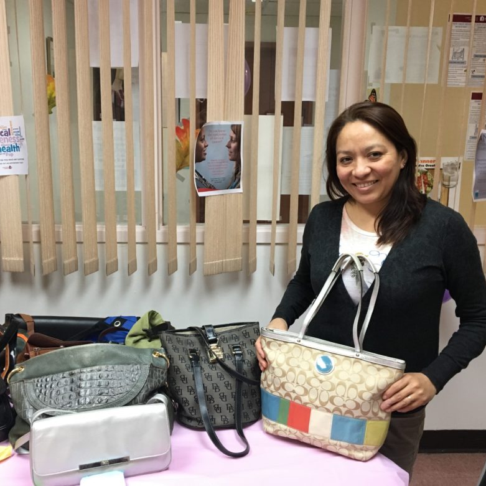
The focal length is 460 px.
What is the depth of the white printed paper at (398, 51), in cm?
190.6
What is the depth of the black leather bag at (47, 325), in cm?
177.1
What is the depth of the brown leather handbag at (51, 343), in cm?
143.1
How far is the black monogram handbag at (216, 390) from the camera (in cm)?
124.9
